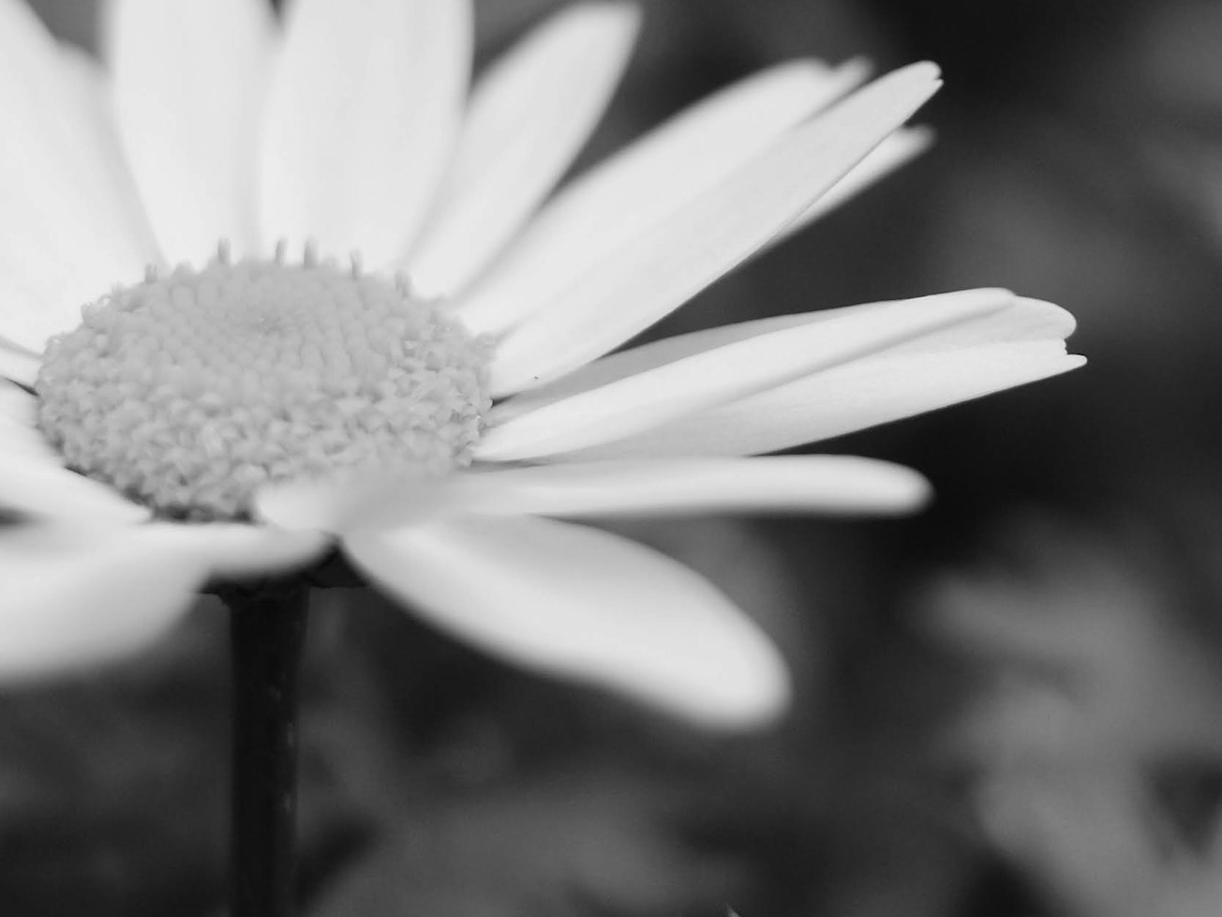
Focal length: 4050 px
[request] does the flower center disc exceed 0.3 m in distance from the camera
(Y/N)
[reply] N
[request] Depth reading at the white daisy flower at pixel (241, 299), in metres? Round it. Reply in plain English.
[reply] The range from the camera to the white daisy flower at pixel (241, 299) is 0.11 m.
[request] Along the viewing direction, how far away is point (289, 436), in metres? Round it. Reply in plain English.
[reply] Relative to the camera, point (289, 436) sits at a depth of 0.11 m.
